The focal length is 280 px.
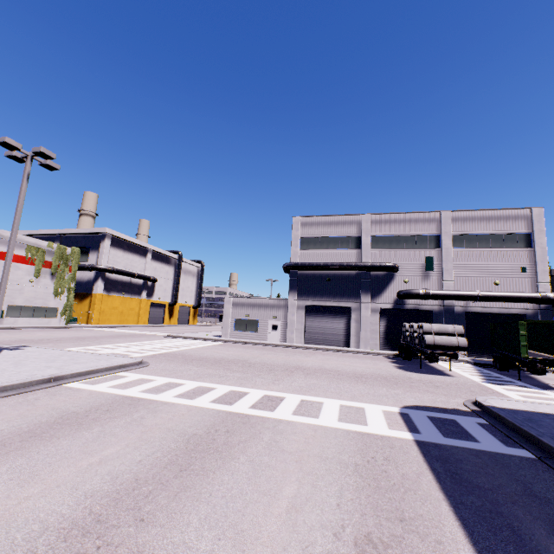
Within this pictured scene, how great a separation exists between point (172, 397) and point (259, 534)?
6699 millimetres

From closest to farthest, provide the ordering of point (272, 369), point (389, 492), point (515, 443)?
point (389, 492) → point (515, 443) → point (272, 369)

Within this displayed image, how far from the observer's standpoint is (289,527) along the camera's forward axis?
388cm

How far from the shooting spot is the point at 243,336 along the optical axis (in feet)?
108

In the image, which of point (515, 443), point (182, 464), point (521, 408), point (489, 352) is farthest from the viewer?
point (489, 352)

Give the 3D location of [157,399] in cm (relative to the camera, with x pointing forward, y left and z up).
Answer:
(921, 396, -407)

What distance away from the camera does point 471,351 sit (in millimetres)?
27109

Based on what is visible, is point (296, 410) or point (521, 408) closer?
point (296, 410)

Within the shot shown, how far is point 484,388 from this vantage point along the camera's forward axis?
14172mm

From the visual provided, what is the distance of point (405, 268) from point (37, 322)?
4566 centimetres

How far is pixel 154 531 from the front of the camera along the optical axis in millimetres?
3676

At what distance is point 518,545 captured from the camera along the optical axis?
12.5ft

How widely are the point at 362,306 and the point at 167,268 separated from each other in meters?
46.5

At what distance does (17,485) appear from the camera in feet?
14.6

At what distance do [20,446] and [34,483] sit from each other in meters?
1.73

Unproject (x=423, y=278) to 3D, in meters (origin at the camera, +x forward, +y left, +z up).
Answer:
(28.95, -15.34, -0.14)

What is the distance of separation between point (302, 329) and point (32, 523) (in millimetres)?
28361

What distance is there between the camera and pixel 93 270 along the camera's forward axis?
145ft

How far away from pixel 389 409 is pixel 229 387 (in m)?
6.08

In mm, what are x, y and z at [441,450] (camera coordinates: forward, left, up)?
(6621, -3921, -4149)

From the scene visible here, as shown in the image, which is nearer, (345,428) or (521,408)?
(345,428)

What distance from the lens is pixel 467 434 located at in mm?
7766
